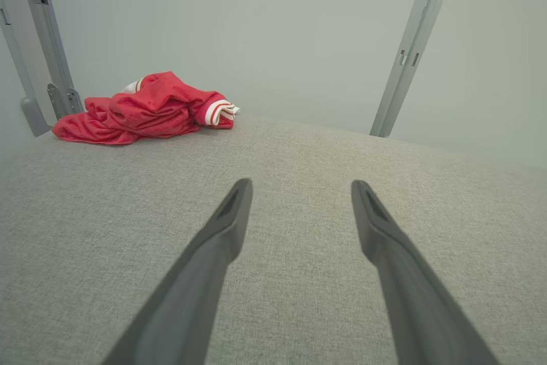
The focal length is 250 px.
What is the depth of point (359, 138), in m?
0.462
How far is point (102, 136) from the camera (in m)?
0.314
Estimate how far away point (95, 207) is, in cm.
23.0
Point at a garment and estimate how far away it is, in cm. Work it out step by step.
Pixel: (160, 109)
Opposite edges: (58, 121), (223, 96)
Size in pixels = √((223 − 58)² + (121 − 96)²) = 167 px
Physical size ≈ 22.6 cm
Depth = focal length × physical size ÷ size in pixels = 250 × 22.6 ÷ 167 = 33.8 cm
